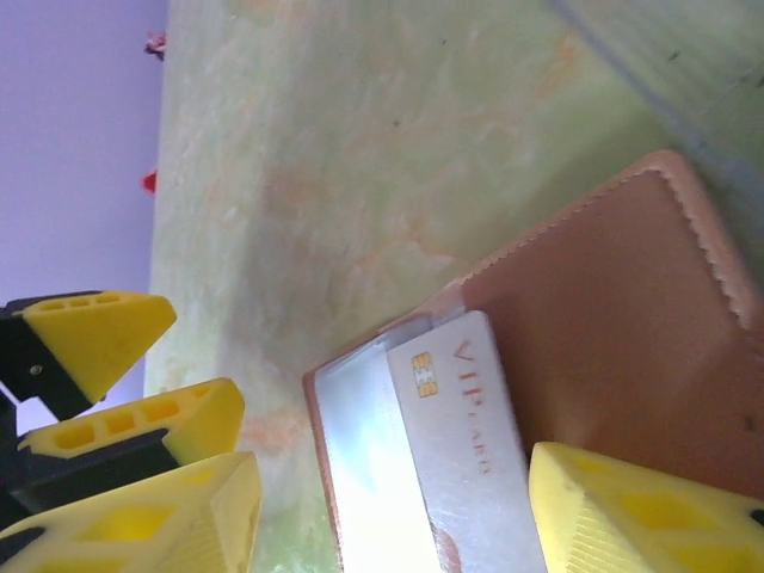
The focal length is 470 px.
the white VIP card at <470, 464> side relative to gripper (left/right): Right.
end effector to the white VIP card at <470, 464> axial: 0.7 inches.
